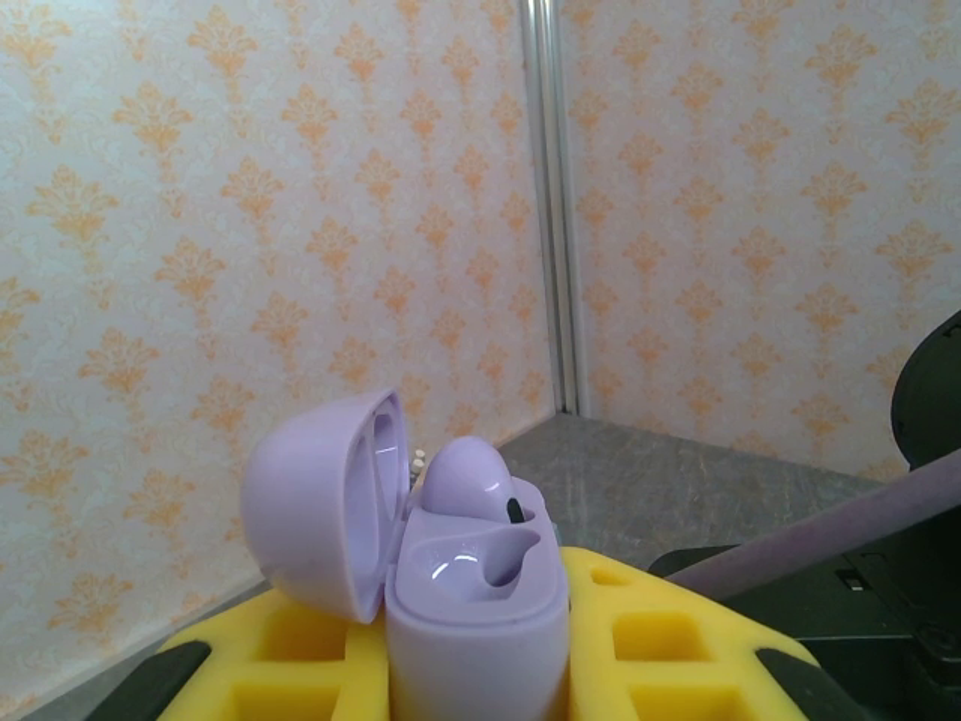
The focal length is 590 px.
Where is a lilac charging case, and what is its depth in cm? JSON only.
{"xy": [472, 589], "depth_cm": 6.8}
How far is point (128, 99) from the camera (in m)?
0.458
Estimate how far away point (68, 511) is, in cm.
46.0
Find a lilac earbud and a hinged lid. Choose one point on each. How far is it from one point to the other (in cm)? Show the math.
Lilac earbud: at (469, 481), depth ≈ 8.2 cm
Hinged lid: at (325, 484), depth ≈ 5.8 cm
Offset in the image plane ≈ 1.5 cm
Depth offset = 8.2 - 5.8 = 2.4 cm
Distance = √(offset in the image plane² + depth offset²) = √(1.5² + 2.4²) = 2.8 cm
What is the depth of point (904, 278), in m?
0.572
